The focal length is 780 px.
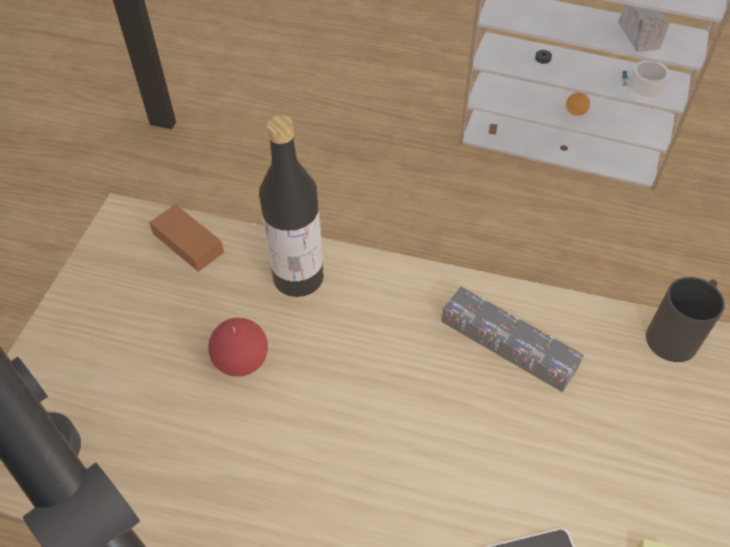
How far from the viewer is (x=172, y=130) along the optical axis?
7.903 ft

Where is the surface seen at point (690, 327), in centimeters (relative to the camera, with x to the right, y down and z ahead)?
(41.9, 7.0, 100.2)

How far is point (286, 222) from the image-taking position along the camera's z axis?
1005mm

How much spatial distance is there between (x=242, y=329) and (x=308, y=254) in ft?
0.457

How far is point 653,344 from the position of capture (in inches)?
42.23

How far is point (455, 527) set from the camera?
0.934 metres

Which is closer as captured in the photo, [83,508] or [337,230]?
[83,508]

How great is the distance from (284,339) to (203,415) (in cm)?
15.4

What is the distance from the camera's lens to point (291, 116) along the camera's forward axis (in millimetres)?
2444

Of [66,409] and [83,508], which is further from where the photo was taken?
[66,409]

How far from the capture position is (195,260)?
114.4 centimetres

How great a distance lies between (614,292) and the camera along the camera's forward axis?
2032 mm

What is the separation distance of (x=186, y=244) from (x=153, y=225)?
67 mm

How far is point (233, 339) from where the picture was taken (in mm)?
1009

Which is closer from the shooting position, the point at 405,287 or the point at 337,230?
the point at 405,287

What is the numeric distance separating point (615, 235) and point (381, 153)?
71.8cm

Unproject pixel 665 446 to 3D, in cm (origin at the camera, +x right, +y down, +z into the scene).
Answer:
(38.4, 22.1, 99.5)
